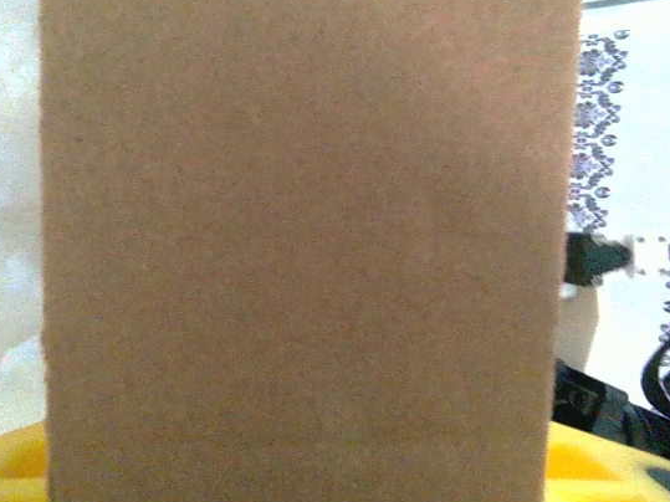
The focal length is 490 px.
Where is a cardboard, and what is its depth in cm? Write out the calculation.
Location: (306, 133)
Opposite edges: (45, 231), (562, 231)
Span in pixels = 562 − 45 = 517 px
Physical span ≈ 5.1 cm
Distance = focal length × physical span ÷ span in pixels = 490 × 5.1 ÷ 517 = 4.8 cm
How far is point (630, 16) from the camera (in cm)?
53.3
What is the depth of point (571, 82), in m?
0.048
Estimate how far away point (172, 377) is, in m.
0.049
